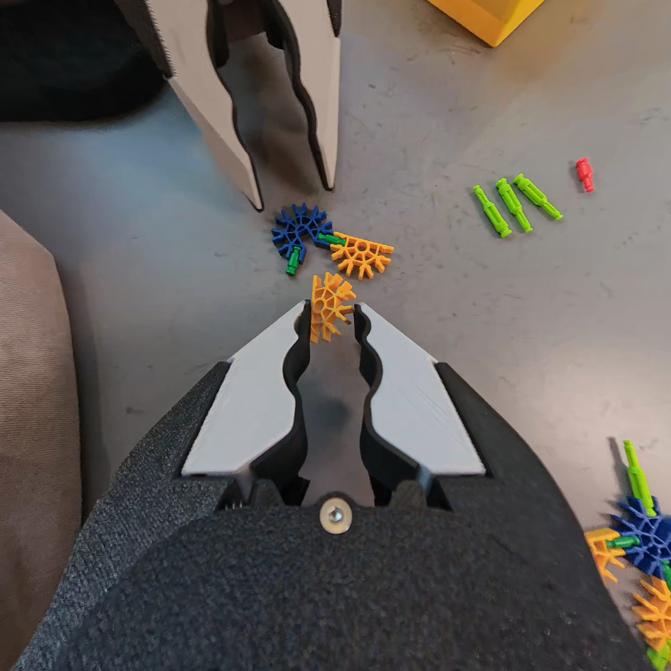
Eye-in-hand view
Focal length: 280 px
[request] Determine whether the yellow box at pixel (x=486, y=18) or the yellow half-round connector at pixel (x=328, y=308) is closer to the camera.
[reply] The yellow half-round connector.
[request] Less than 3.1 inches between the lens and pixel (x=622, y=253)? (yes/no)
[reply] No.
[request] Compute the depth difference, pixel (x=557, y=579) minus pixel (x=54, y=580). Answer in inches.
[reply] -3.3 inches.
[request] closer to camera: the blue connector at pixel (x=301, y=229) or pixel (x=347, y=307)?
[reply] Pixel (x=347, y=307).
